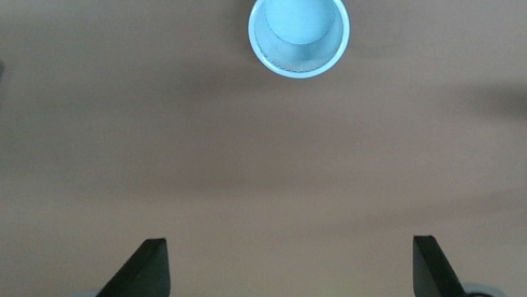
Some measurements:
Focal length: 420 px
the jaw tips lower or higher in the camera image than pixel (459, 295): higher
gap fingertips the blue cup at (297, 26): 0.33 m
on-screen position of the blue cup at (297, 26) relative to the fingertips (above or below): above
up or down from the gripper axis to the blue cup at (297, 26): up
